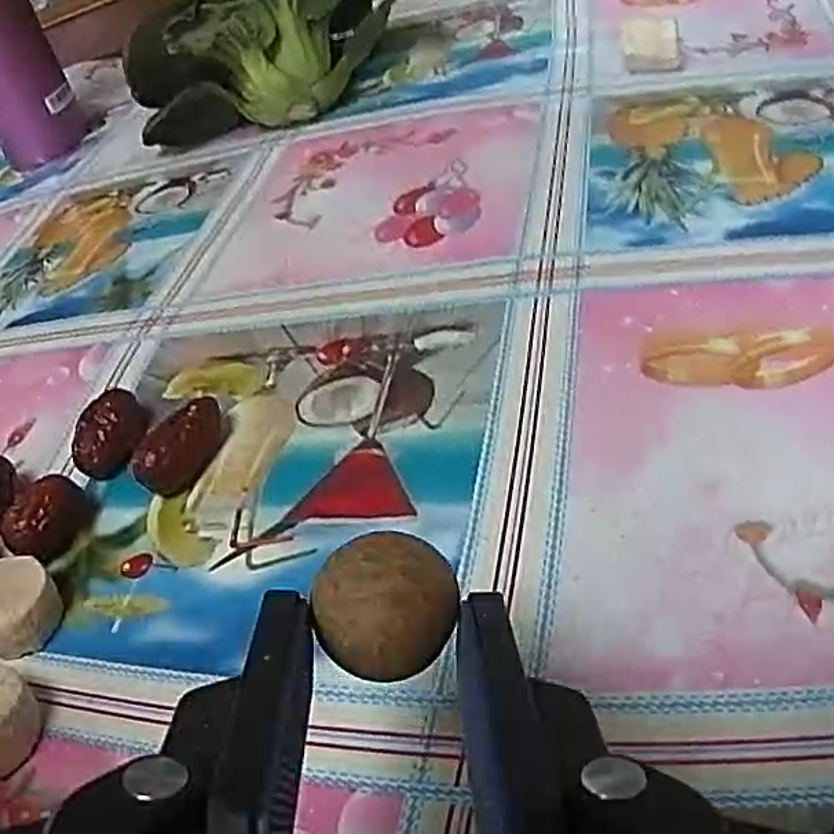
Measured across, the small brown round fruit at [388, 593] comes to 2 centimetres.
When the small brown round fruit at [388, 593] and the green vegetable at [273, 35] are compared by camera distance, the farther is the green vegetable.
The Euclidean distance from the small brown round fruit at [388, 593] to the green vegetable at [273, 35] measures 34 centimetres.
